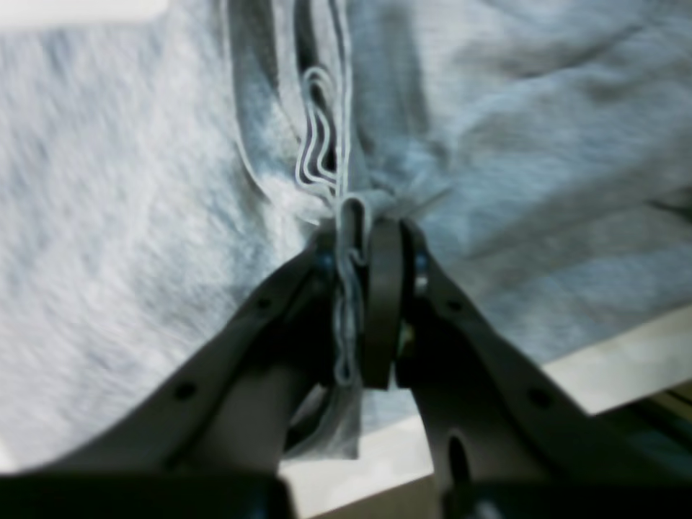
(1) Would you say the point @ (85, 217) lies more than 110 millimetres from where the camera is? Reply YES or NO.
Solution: YES
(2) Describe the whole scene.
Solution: A black two-jawed gripper is pinching a piece of grey cloth, which is bunched into folds where it is held. The cloth fills most of the view and lies over a pale, whitish surface. A dark, blurry area shows beyond the edge of that surface at the bottom right.
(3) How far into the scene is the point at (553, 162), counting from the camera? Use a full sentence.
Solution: The distance from the camera to the point at (553, 162) is 153 millimetres.
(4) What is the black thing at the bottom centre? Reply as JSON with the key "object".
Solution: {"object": "gripper"}
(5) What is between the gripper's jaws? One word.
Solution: Fabric
